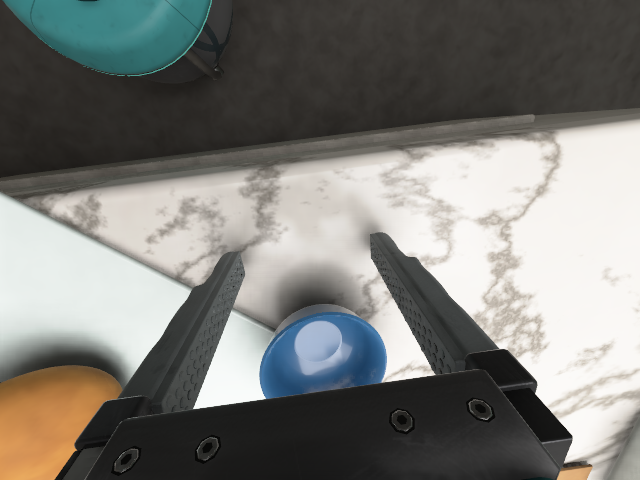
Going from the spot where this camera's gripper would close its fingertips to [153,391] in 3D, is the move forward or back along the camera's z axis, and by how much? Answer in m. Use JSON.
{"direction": "back", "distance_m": 0.093}

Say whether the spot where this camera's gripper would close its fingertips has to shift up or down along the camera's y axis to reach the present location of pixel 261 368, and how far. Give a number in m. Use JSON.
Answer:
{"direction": "down", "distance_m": 0.066}

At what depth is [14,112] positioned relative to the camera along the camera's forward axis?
2.582 ft

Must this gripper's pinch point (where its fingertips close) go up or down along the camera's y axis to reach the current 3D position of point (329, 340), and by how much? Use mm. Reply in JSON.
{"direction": "down", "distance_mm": 64}

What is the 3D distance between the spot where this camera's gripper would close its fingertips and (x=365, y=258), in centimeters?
4.1

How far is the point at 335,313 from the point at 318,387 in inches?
2.88

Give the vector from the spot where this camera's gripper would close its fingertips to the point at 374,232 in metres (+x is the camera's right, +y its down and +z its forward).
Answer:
(0.044, -0.014, 0.005)

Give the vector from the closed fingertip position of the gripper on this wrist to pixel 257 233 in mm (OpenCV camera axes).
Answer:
(-31, -13, 0)

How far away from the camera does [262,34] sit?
755 mm

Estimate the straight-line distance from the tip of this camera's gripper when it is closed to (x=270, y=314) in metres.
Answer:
0.06

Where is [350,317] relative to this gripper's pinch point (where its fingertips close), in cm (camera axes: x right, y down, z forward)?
(2.6, 3.7, -1.1)

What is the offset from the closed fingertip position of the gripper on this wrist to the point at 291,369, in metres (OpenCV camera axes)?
(-0.012, 0.083, 0.021)

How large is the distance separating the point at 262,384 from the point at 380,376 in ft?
0.24

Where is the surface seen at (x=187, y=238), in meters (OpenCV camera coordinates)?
(-0.083, -0.001, 0.166)

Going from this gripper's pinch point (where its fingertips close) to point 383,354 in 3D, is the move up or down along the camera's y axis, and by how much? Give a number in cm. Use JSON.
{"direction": "down", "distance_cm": 6.3}

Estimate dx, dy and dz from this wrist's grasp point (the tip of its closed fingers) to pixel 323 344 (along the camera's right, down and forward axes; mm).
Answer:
(11, 67, 25)

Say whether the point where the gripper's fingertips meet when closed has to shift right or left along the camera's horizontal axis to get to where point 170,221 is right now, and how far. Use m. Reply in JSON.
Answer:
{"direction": "left", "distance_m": 0.083}

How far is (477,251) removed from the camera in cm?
18.4

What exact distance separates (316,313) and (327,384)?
74 mm

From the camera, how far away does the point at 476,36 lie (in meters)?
0.79
